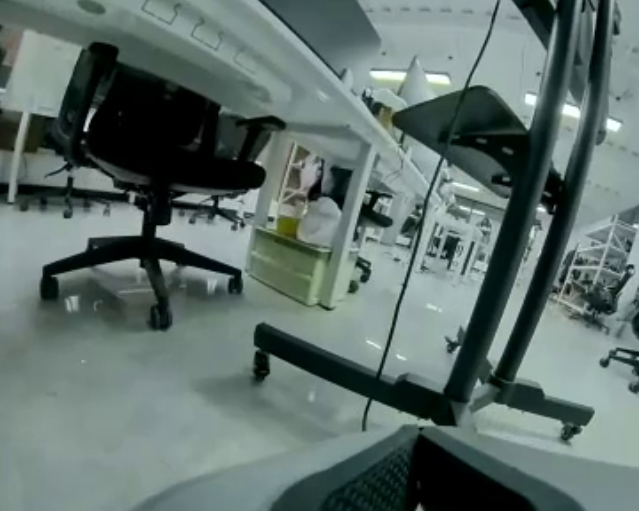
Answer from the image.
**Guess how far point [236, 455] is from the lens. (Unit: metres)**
Depth: 0.35 m.

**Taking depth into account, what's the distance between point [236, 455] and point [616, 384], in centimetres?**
Just about 170 cm.

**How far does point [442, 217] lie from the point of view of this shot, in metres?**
Around 2.93 m.

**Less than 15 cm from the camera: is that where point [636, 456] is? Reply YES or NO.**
NO.

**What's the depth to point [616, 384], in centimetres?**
Roughly 70 cm from the viewpoint.

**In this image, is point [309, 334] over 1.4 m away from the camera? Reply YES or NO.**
NO.

